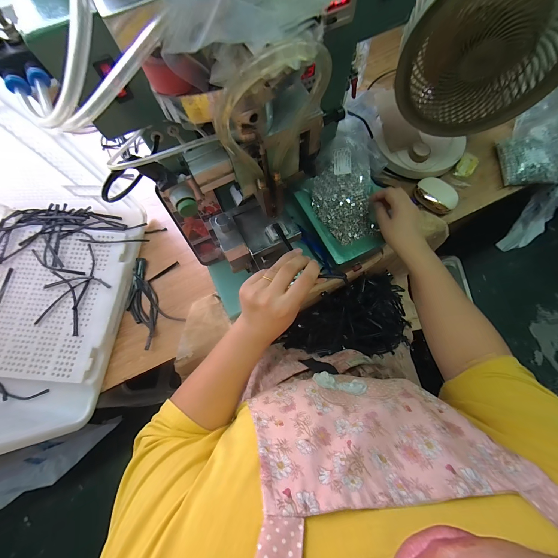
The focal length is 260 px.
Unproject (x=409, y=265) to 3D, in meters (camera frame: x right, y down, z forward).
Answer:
(0.205, -0.021, 0.402)

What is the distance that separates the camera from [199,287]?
52.5cm

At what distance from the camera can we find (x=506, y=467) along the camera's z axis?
21.6cm

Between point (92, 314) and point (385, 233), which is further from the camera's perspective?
point (92, 314)

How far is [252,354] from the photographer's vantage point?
326 mm

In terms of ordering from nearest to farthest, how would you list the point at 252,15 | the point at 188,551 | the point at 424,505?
the point at 252,15 < the point at 188,551 < the point at 424,505

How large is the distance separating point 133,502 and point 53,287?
0.454m

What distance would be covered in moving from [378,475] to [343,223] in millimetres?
369

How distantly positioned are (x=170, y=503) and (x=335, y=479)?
0.439 ft

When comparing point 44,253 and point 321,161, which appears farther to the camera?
point 44,253

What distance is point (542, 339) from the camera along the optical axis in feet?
3.908

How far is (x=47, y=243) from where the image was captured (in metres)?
0.521

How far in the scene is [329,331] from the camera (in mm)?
549

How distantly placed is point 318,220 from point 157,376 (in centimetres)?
77.8

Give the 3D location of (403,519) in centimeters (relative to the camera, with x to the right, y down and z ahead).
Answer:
(9.1, 17.4, 18.6)

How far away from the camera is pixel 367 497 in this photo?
0.197 m

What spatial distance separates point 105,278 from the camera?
0.493 meters

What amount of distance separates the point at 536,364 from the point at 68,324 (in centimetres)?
174.6

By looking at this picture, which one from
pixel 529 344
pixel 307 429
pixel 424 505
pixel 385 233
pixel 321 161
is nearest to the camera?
pixel 424 505

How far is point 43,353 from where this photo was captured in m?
0.459

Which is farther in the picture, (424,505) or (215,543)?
(424,505)

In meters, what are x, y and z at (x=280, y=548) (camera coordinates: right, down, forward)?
(0.001, 0.172, 0.163)

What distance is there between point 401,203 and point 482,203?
29.0cm
